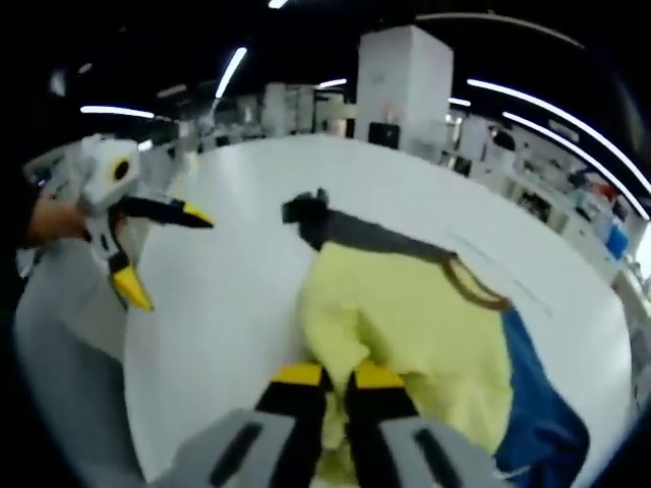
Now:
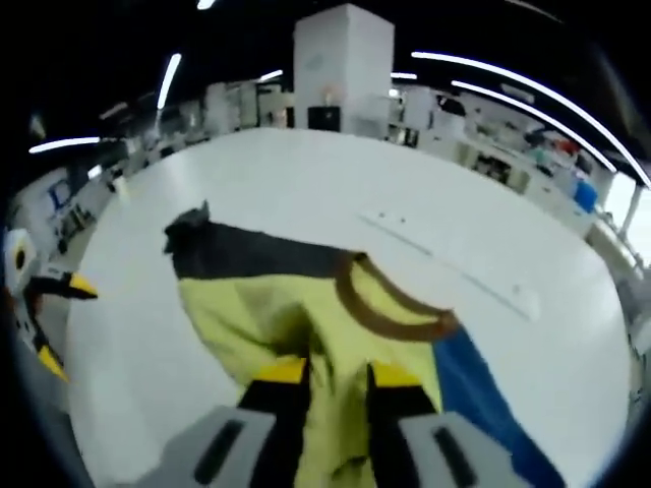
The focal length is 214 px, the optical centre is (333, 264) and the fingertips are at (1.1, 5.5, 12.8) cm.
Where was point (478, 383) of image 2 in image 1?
[527, 349]
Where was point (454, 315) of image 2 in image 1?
[510, 301]
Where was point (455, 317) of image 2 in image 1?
[511, 303]
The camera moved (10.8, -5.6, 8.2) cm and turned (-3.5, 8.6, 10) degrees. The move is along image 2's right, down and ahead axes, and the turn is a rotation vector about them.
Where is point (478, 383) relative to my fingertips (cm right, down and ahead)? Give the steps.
Match in image 1: (527, 349)
Lens distortion: too large to triangulate
Depth by eye ≈ 13.6 cm
Right of the camera ≈ 12.9 cm
Down from the camera ≈ 10.6 cm
From the fingertips = (right, down, depth) - fingertips = (12.9, 10.6, 13.6) - (1.1, 5.5, 12.8) = (11.8, 5.1, 0.8) cm
If I closed now, would that point be between the fingertips? no
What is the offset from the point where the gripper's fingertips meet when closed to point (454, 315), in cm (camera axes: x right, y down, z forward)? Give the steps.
Match in image 1: (510, 301)
Lens distortion: too large to triangulate
Depth by eye ≈ 18.8 cm
Right of the camera ≈ 12.2 cm
Down from the camera ≈ 5.2 cm
From the fingertips = (right, down, depth) - fingertips = (12.2, 5.2, 18.8) - (1.1, 5.5, 12.8) = (11.1, -0.3, 6.0) cm
If I closed now, would that point be between the fingertips? no
